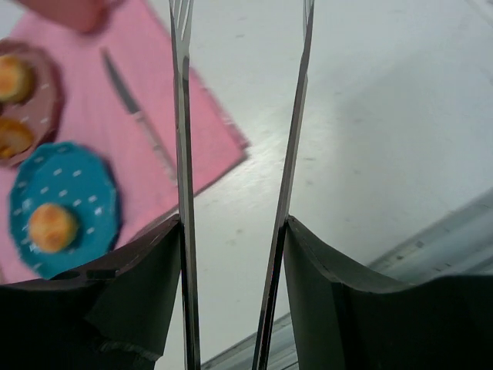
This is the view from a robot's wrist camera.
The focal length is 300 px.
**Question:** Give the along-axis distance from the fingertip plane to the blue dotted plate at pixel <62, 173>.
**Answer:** 0.201m ahead.

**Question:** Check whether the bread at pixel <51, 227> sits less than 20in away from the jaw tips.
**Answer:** yes

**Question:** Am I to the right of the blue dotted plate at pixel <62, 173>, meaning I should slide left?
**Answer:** yes

